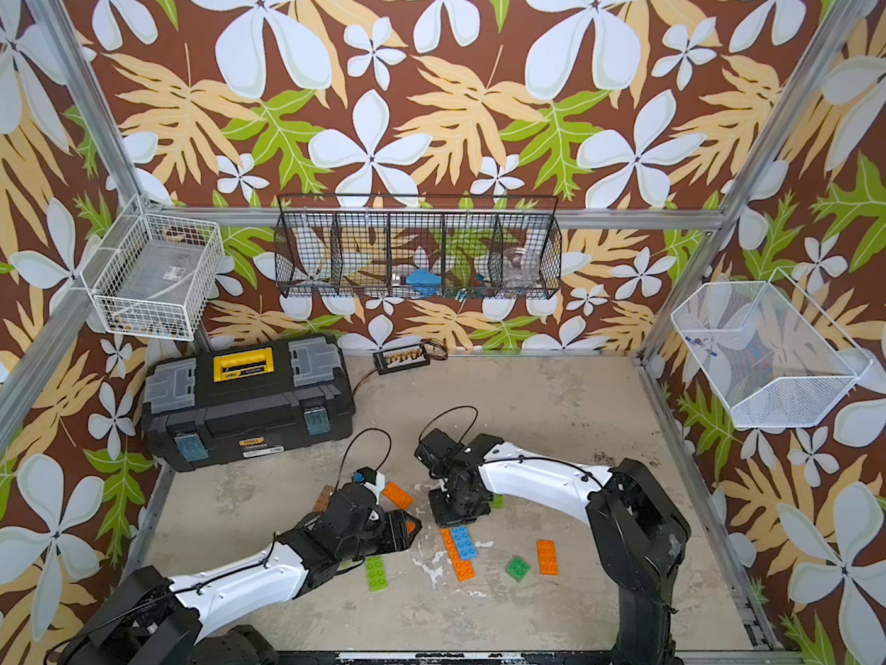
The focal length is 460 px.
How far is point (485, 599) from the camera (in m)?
0.84
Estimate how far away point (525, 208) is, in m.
0.95
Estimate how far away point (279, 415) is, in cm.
92.0
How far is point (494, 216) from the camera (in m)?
0.93
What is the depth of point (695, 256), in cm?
103.5
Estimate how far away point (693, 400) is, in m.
1.08
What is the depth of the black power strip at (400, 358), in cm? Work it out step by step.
Physical size ≈ 14.3 cm
Opposite edges: (374, 364), (427, 352)
Size in the image = sqrt((427 - 374)^2 + (364 - 352)^2) = 54 px
Depth = focal length * physical size / size in the image = 460 * 14.3 / 54 = 121.8 cm
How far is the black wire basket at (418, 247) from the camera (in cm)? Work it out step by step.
Physical size ≈ 21.2 cm
Opposite edges: (418, 196), (418, 298)
Size in the image = 298 - 196 = 102 px
Depth = focal length * physical size / size in the image = 460 * 21.2 / 102 = 95.6 cm
